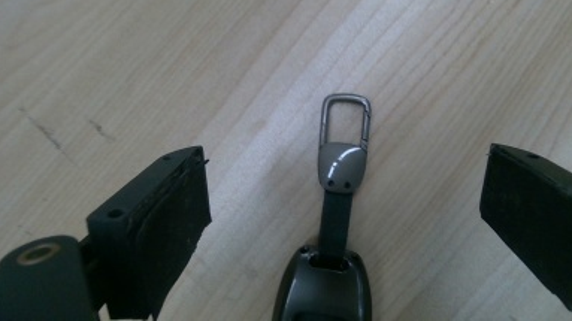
Jaw opening for the dark strap in inches? Reply in plain English.
The dark strap: about 0.4 in.
How long is the metal clip physically in inches? Reply in plain English.
Looks like 1.7 in.
Is the metal clip small enough across to fit a 1.9 in opening? Answer yes or no.
Yes
What's the end-to-end length of the dark strap in inches? Reply in plain English.
1.2 in, roughly.
